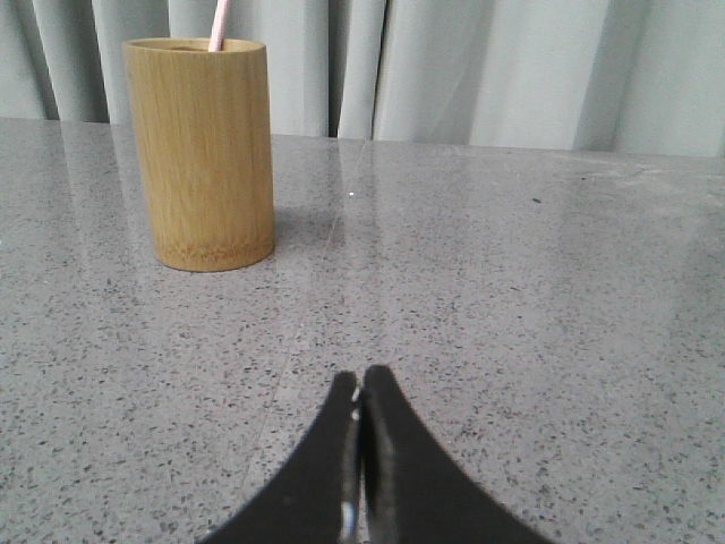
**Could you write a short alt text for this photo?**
A bamboo-like cup with a pale pink stick poking out stands on a speckled gray surface in front of a pale curtain-like backdrop, with dark gripper tips at the bottom.

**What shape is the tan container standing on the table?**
It is an upright cylinder with an open top.

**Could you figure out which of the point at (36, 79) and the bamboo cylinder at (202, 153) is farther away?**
point at (36, 79)

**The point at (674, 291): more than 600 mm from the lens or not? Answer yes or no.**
no

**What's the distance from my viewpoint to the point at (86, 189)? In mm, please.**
467

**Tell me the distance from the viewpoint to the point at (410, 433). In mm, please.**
86

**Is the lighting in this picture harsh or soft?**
The lighting is soft and fairly even, with only faint shadows on the surface.

